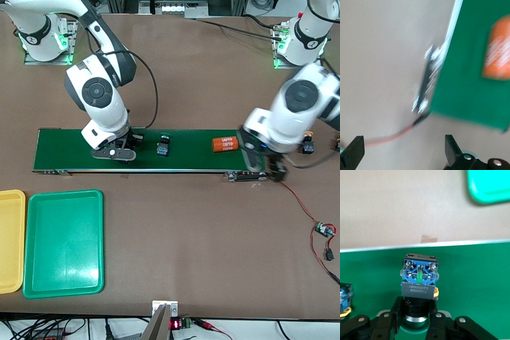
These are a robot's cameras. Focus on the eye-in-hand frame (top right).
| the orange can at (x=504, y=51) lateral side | right |
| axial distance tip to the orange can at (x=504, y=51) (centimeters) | 6.2 |
